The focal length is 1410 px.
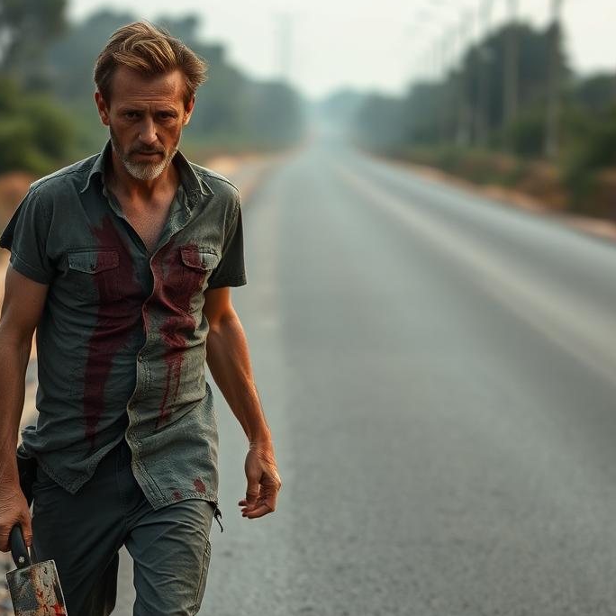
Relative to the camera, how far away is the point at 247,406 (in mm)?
3620

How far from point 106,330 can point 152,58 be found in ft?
2.09

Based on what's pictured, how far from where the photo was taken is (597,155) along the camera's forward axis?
120 ft

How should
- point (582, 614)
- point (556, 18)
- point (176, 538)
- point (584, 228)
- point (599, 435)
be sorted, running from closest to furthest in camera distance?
point (176, 538) < point (582, 614) < point (599, 435) < point (584, 228) < point (556, 18)

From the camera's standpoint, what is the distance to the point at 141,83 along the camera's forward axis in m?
3.27

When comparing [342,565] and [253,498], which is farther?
[342,565]

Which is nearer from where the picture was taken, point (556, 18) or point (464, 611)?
point (464, 611)

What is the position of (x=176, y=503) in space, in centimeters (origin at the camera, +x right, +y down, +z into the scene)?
(-30, 45, 326)

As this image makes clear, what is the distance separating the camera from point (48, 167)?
108ft

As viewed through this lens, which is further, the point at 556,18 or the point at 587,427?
the point at 556,18

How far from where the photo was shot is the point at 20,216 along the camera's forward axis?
3329 mm

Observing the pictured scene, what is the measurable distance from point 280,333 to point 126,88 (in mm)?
9579

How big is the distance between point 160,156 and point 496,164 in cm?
5348

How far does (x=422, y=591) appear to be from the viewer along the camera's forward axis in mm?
5445

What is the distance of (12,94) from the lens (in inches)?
1434

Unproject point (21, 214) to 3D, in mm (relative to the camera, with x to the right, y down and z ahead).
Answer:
(-672, -218, 3322)

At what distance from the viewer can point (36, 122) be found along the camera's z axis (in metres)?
35.1

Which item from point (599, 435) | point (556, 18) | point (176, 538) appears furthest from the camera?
point (556, 18)

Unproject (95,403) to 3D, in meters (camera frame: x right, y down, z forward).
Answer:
(-0.50, 0.23, 3.33)

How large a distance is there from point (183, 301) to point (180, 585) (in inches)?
27.1

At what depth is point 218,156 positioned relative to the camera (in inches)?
2866

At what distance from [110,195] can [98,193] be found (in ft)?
0.09

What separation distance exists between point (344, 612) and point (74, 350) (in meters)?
2.22
